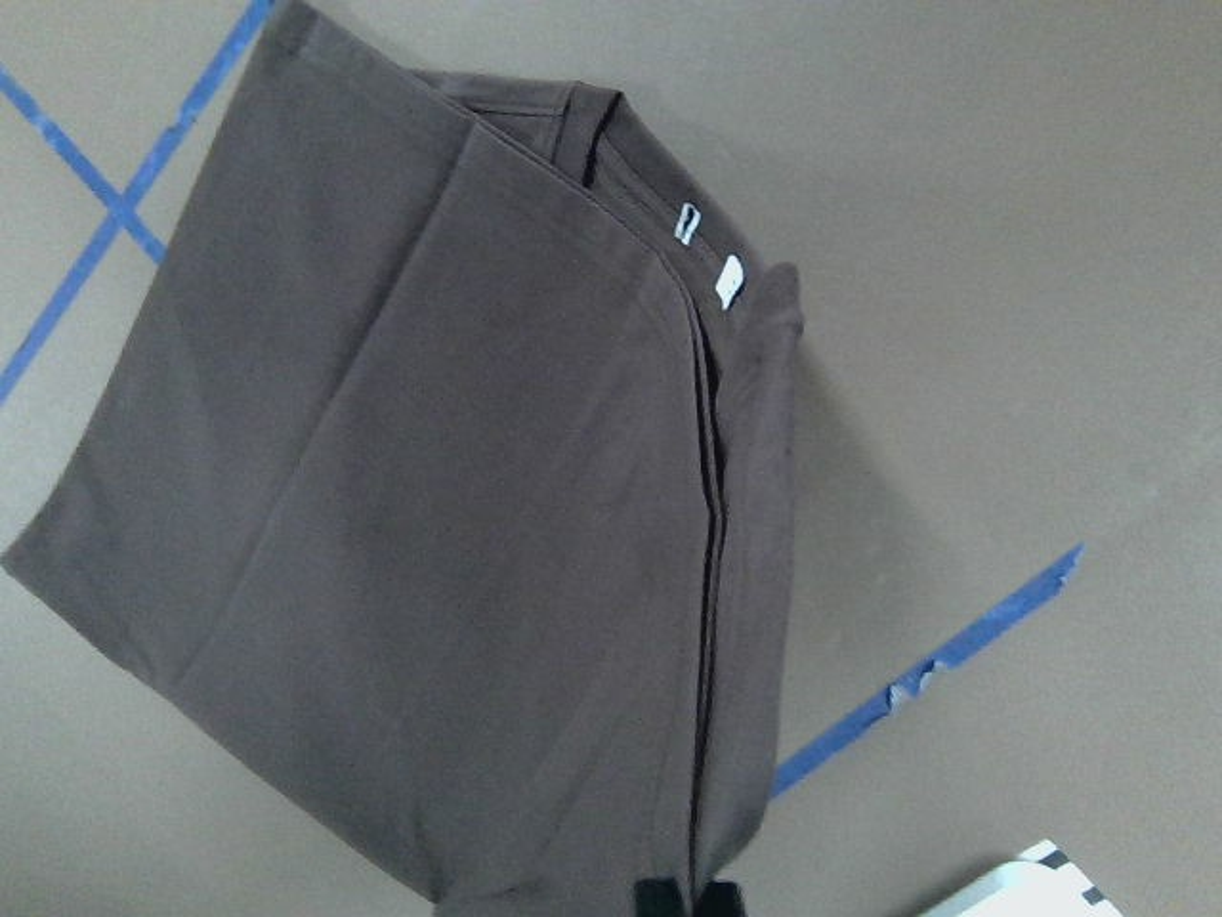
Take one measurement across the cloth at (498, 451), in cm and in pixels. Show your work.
Physical size ≈ 35.7 cm
Opposite edges: (317, 819), (654, 137)
Apparent size = √((654 - 317)² + (819 - 137)²) = 761 px
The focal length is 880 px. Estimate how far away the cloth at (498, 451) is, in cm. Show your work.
Depth = focal length · physical size / apparent size = 880 · 35.7 / 761 = 41.3 cm
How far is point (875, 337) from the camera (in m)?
0.338
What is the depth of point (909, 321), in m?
0.334
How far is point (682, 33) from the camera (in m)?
0.339
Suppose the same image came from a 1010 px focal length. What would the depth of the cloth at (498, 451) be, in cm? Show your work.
Depth = focal length · physical size / apparent size = 1010 · 35.7 / 761 = 47.4 cm
